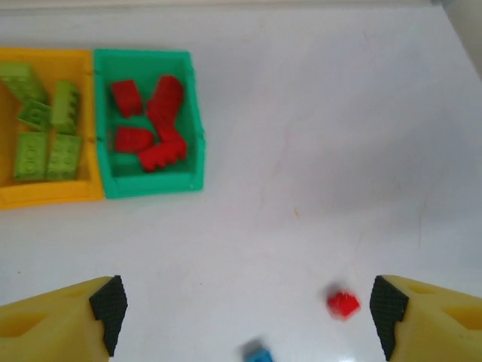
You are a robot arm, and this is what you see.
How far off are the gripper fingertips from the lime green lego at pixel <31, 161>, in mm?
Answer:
384 millimetres
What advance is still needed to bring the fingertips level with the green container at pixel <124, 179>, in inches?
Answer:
9.8 inches
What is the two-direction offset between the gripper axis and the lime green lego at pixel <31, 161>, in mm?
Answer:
266 millimetres left / 66 millimetres down
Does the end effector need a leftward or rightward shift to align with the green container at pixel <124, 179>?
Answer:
left
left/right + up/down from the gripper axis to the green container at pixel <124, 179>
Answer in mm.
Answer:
143 millimetres left / 80 millimetres down
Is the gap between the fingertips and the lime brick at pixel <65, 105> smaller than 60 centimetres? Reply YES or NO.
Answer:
YES
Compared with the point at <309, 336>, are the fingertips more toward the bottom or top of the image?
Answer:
top
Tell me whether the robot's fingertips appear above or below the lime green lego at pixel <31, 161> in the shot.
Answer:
below
